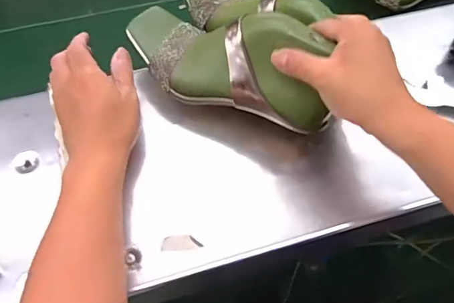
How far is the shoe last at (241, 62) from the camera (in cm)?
46.7
